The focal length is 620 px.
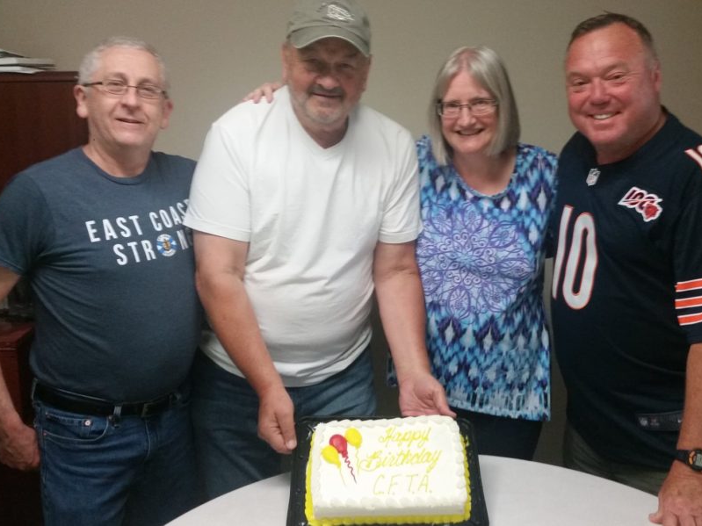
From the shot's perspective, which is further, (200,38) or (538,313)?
(200,38)

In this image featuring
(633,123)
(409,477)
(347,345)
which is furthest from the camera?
(347,345)

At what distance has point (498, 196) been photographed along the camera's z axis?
170cm

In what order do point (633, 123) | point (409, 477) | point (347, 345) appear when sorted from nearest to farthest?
point (409, 477)
point (633, 123)
point (347, 345)

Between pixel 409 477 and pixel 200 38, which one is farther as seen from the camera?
pixel 200 38

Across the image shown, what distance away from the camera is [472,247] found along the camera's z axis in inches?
66.5

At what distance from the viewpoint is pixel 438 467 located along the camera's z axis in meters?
1.25

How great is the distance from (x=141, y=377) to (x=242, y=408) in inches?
11.2

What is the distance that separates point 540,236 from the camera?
5.59ft

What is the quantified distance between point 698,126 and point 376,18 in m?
1.32

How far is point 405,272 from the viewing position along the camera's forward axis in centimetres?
174

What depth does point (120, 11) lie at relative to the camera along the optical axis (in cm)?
230

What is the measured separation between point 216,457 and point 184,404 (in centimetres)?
18

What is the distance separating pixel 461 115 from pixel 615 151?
0.41m

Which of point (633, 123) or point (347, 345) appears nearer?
point (633, 123)

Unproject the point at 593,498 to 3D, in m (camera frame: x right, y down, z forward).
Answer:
(0.54, 0.52, 1.35)

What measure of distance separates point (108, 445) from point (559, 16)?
2.10m

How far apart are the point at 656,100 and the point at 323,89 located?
2.69 feet

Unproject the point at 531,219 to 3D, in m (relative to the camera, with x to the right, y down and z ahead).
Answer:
(0.50, -0.12, 1.70)

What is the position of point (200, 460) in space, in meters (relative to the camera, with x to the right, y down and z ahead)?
(-0.44, 0.58, 1.82)

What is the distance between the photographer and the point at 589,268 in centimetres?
155

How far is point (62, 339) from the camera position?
159 cm

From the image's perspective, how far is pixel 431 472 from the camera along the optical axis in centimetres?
123
